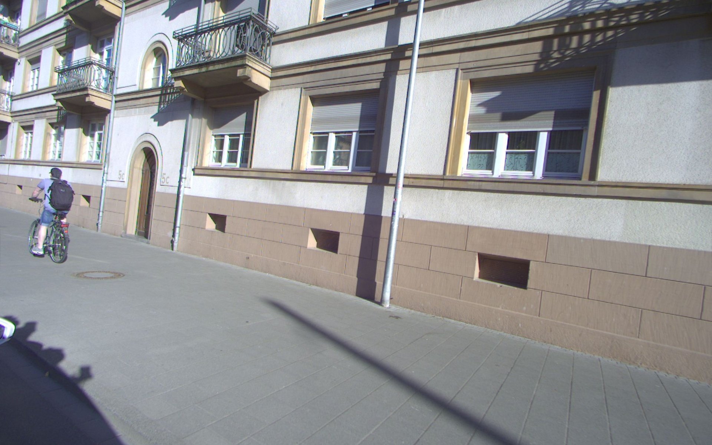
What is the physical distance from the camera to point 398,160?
6913 millimetres

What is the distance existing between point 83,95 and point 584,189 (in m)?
15.2

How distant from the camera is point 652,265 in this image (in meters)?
4.84

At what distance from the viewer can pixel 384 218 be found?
7.01m

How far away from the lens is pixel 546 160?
19.1 feet

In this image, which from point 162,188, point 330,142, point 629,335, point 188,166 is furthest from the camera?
point 162,188

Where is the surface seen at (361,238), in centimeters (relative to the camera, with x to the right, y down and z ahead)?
(8, 11, 726)

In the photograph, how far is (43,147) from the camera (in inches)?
646

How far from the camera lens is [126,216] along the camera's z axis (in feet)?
40.2

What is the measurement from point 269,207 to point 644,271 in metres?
7.10

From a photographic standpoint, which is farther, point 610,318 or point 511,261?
point 511,261

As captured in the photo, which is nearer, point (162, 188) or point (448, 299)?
point (448, 299)

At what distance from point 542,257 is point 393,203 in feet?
8.87

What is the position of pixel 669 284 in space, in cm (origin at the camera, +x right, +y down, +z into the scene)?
(405, 66, 475)

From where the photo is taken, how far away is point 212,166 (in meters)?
10.2

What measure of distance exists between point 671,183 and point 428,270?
356cm

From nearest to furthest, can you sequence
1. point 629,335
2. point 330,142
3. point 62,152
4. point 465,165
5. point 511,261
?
point 629,335 → point 511,261 → point 465,165 → point 330,142 → point 62,152

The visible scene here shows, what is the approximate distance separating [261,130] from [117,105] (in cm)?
752

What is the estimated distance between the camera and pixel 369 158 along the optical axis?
789cm

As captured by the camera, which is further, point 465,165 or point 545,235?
point 465,165

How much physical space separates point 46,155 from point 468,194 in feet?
62.2

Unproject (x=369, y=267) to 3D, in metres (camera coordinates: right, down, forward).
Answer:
(0.23, 0.66, 7.11)

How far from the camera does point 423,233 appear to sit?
21.6 ft
